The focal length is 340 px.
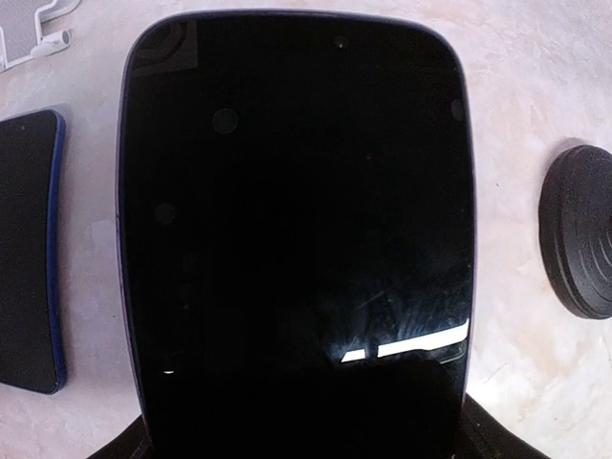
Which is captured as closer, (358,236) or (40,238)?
(358,236)

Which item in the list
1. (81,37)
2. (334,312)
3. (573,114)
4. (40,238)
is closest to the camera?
(334,312)

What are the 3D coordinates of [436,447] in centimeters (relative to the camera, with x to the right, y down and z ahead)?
(3.1, 5.2, 6.6)

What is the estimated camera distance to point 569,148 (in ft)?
0.565

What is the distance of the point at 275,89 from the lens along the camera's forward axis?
2.37 inches

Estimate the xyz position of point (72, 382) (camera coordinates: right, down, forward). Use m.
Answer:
(-0.118, 0.077, 0.129)

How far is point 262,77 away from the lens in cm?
6.0

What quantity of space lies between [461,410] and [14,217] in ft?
0.662

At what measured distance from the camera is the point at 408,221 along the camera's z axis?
0.064 m

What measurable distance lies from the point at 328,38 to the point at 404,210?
3.8 cm

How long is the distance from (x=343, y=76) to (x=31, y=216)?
0.160 meters

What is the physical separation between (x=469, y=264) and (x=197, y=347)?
0.058m

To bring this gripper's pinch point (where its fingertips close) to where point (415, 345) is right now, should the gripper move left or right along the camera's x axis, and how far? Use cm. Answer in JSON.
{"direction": "right", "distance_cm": 2.1}

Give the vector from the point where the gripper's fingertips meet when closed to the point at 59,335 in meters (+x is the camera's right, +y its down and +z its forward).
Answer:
(-0.124, 0.001, 0.037)

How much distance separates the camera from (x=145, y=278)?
58 millimetres

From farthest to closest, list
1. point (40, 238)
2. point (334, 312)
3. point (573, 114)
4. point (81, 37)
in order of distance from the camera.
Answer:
point (573, 114) → point (81, 37) → point (40, 238) → point (334, 312)

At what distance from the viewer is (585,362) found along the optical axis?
0.514ft

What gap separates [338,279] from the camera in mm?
62

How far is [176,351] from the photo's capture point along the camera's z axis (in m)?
0.058

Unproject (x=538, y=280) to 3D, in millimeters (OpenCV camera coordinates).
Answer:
(131, 28, 158)

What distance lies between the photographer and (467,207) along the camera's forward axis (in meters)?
0.066

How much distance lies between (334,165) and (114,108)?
0.144 metres

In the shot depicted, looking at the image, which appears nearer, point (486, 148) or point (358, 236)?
point (358, 236)

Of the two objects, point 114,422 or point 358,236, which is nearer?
point 358,236

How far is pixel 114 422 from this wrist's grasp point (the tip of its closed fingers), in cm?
11.2

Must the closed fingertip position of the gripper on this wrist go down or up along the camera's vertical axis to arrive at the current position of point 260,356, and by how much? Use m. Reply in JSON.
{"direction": "up", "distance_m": 0.027}
